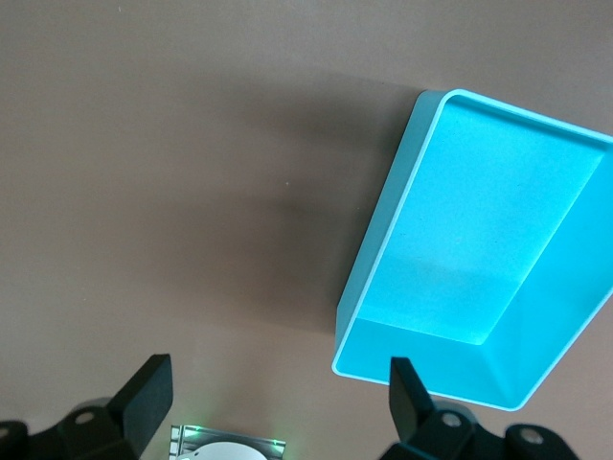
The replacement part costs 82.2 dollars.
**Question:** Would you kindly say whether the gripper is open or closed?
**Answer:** The gripper is open.

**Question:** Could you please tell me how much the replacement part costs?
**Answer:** 82.2 dollars

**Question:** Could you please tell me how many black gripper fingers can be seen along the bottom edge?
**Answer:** Two fingers

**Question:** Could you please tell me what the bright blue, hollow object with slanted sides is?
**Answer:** A plastic bin

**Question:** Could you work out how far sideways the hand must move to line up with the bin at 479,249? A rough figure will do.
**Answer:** right: 0.23 m

